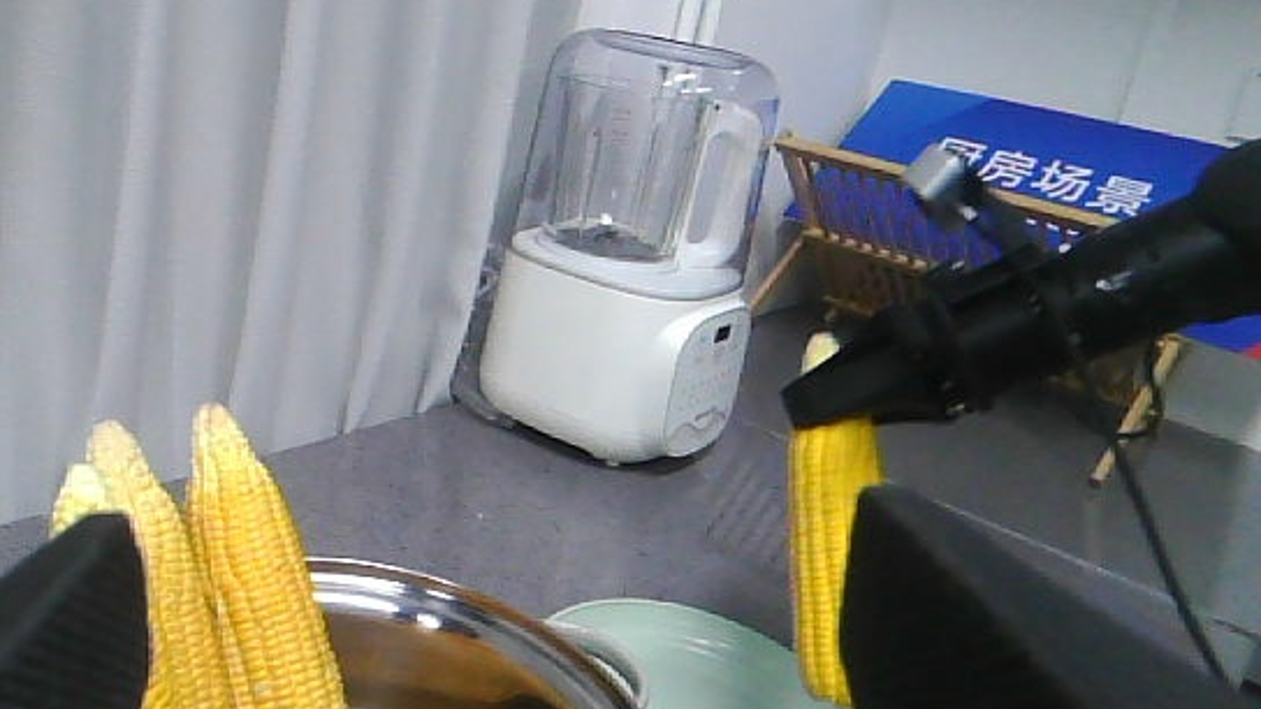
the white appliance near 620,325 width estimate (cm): 21.2
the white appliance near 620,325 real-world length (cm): 36.7
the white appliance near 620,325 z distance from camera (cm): 95.8
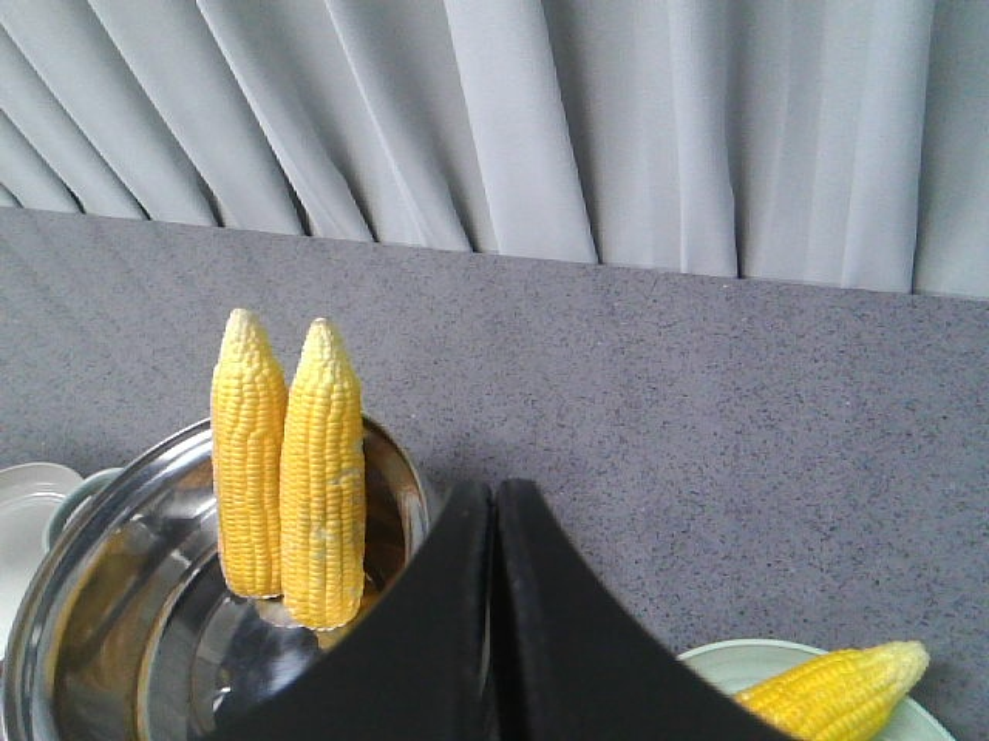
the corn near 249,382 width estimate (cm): 3.9
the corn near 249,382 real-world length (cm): 17.6
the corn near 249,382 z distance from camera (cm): 42.5
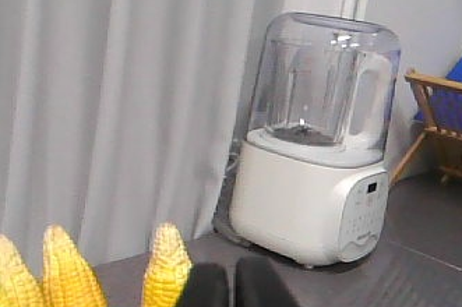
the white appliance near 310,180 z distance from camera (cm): 97.8
